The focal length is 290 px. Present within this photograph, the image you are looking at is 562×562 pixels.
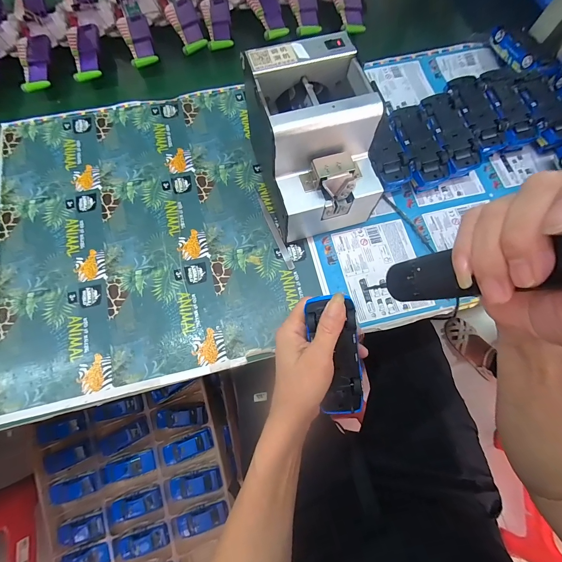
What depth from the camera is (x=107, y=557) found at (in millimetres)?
716

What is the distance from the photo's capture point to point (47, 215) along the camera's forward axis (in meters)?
0.41

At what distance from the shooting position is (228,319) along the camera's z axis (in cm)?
37.5

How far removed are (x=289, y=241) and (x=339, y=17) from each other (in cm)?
45.3

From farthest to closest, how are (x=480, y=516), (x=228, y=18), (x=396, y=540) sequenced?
(x=228, y=18) > (x=480, y=516) > (x=396, y=540)

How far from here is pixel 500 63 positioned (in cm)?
52.0

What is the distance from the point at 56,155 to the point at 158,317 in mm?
315

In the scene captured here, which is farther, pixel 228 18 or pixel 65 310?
pixel 228 18

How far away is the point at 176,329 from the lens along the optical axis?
371 mm

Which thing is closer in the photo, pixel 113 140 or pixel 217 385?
pixel 113 140

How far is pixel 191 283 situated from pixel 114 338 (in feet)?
0.38

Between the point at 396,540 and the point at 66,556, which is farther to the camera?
the point at 66,556

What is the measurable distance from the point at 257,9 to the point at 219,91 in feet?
0.60

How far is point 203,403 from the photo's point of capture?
749 mm

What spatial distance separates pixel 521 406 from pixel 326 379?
167 mm

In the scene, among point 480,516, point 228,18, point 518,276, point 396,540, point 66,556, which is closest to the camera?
point 518,276

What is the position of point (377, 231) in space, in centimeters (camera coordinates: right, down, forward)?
(14.1, -7.2, 41.6)

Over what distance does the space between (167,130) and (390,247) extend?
39.6cm

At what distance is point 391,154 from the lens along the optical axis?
40.9cm

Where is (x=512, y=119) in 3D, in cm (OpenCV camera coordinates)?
(34.7, -24.2, 42.8)

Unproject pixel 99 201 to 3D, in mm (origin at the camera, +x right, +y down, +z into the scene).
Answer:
(-269, -117, 422)

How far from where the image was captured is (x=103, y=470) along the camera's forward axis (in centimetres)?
72.5

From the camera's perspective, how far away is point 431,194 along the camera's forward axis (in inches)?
17.06
